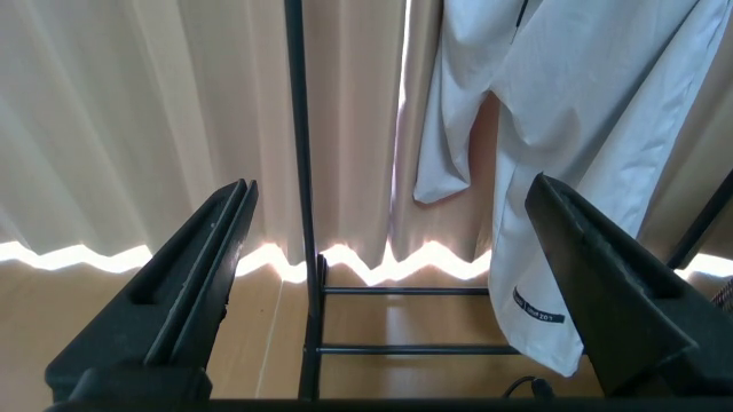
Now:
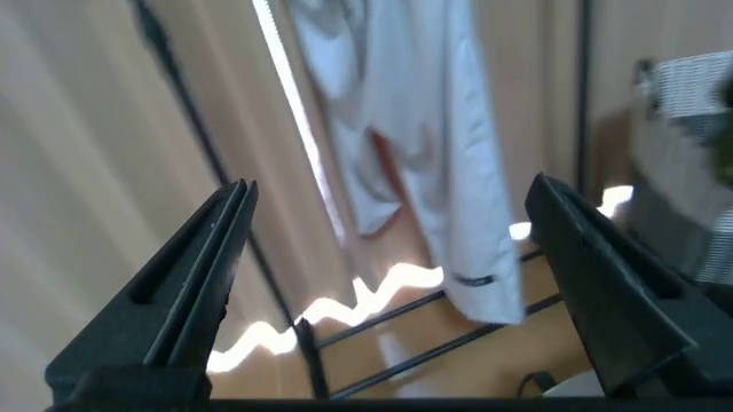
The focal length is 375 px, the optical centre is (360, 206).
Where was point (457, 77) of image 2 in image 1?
[667, 70]
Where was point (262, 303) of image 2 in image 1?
[289, 225]
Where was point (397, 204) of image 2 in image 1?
[467, 184]
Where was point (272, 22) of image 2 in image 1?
out of view
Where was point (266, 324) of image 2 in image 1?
[281, 251]
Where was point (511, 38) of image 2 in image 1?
hidden
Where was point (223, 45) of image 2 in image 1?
out of view
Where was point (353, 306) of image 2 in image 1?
[373, 266]
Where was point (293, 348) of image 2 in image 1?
[301, 282]
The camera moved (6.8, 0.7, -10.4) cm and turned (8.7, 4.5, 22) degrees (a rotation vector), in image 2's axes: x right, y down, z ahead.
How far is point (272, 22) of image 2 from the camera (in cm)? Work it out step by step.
In image 1: out of view, so can't triangulate
Depth by eye ≈ 73.7 cm
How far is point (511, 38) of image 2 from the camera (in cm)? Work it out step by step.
In image 1: hidden, so can't triangulate
Depth by eye ≈ 84.4 cm
